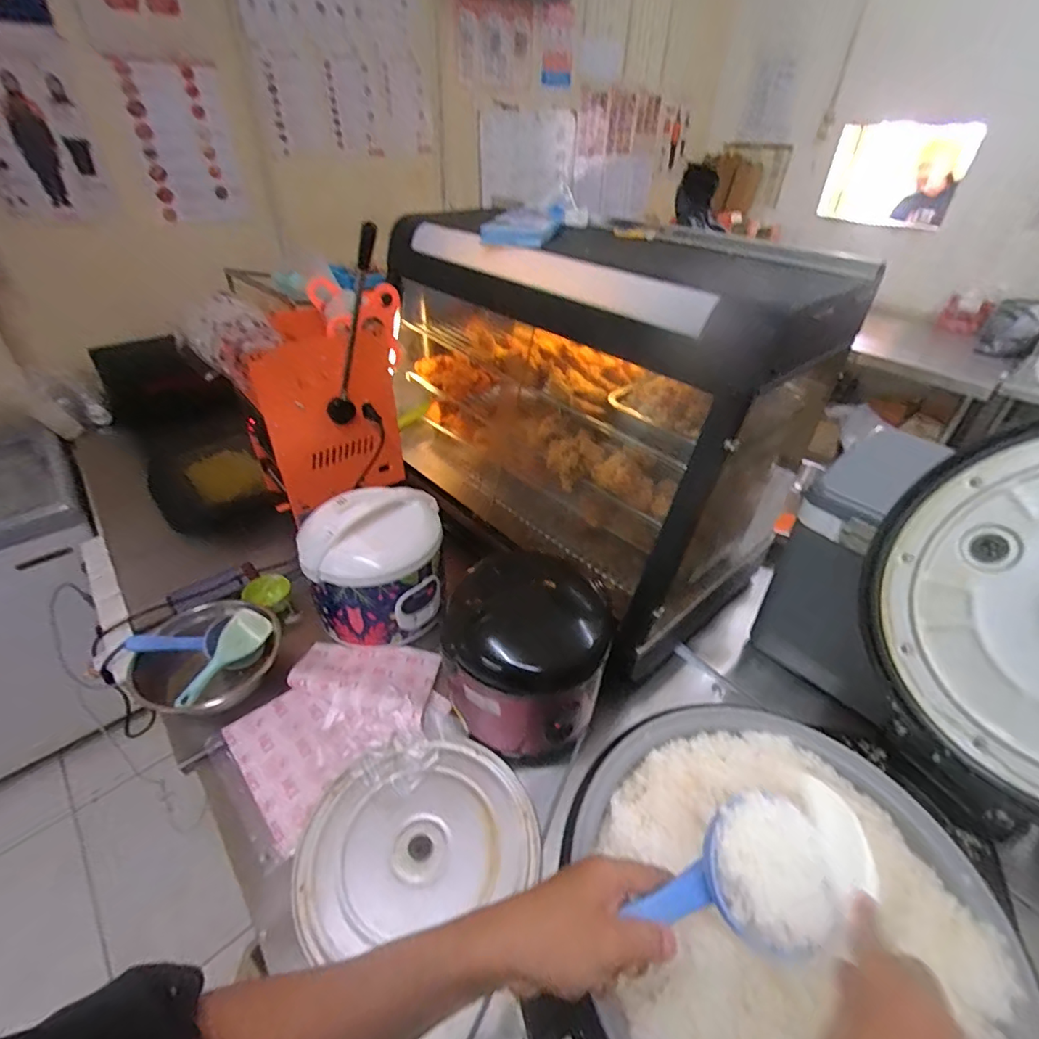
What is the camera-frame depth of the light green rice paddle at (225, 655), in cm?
96.4
